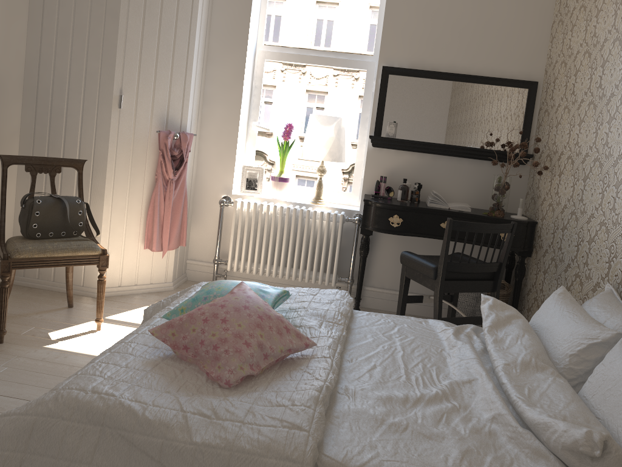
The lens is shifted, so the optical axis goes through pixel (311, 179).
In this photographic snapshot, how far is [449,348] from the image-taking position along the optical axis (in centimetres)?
195

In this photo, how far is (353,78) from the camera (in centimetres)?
406

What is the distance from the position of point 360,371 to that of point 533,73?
8.94ft

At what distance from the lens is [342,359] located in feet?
5.82

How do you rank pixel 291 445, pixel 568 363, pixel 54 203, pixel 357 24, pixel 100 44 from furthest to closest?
pixel 357 24 → pixel 100 44 → pixel 54 203 → pixel 568 363 → pixel 291 445

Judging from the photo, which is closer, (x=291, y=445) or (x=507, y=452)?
(x=291, y=445)

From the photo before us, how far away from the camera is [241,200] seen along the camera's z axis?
3919mm

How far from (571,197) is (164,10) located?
106 inches

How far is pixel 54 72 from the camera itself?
3399 millimetres

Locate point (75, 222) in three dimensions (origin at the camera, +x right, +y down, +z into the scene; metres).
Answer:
(-1.30, 0.24, 2.95)

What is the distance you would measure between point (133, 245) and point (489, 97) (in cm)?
261

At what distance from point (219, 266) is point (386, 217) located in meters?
1.36

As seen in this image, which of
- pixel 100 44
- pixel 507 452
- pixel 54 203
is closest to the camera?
pixel 507 452

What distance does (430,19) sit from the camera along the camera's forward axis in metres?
3.71

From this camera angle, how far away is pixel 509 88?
3.67 metres

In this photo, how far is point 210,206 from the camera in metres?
4.00

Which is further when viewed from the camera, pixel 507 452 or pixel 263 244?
pixel 263 244

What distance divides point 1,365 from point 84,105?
1.62m

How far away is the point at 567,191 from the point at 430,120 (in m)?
1.10

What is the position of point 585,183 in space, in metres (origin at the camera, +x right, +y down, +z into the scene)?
(1.38, 0.02, 2.70)

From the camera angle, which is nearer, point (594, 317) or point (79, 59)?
point (594, 317)

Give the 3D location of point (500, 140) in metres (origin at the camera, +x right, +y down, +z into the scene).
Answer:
(1.31, -0.27, 3.71)

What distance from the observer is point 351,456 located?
124cm
